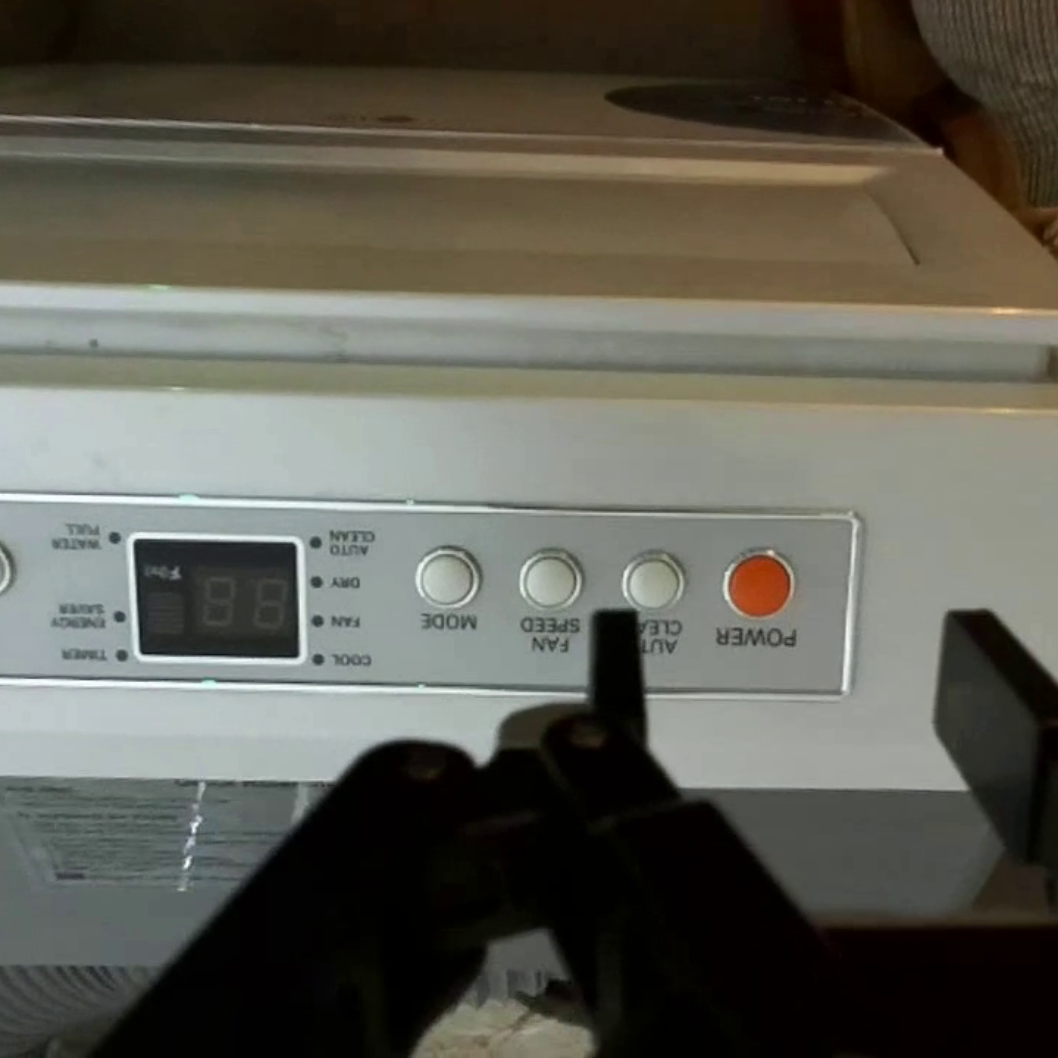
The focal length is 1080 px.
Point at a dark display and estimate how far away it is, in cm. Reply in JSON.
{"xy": [219, 585], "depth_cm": 26.7}
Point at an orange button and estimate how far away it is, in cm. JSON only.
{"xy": [761, 575], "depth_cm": 27.0}
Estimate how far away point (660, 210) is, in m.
0.33
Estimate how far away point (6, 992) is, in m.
0.61
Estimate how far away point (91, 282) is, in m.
0.26
